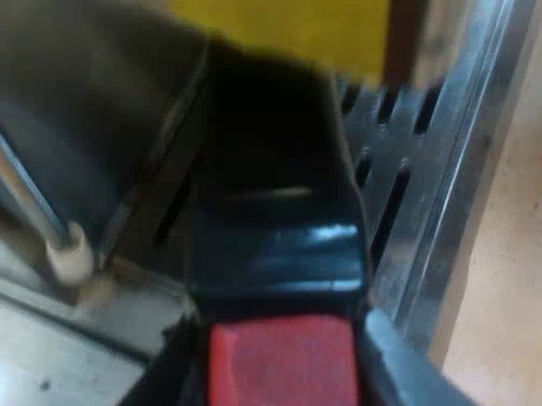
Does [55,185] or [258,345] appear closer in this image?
[258,345]

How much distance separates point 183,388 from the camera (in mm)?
87

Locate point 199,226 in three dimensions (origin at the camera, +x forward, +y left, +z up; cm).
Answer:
(10.5, 1.2, -0.4)

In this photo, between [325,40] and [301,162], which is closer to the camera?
[325,40]

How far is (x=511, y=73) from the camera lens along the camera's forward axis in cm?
28.1

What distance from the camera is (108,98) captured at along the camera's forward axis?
23.2cm

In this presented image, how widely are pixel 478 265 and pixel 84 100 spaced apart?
184 millimetres

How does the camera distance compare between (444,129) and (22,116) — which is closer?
(22,116)

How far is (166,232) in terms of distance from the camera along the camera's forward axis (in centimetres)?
25.2

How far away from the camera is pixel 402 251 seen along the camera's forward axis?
244 mm

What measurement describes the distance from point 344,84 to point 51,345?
159 mm

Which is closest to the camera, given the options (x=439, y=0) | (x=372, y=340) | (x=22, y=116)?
(x=439, y=0)

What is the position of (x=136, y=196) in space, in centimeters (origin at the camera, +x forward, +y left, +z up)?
(26.0, 5.4, 0.3)

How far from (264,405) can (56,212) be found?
0.421 feet

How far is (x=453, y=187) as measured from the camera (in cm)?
25.6

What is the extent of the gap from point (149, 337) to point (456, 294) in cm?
11.9

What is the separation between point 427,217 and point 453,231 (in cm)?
1.1

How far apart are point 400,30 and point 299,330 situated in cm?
5.3

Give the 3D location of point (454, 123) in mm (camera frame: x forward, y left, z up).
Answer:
(269, -74, 32)

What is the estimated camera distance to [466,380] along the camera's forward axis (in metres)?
0.27

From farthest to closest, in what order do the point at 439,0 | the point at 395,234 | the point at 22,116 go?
the point at 395,234
the point at 22,116
the point at 439,0

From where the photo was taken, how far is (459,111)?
0.893 feet

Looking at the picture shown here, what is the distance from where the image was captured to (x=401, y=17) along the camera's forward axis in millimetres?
65
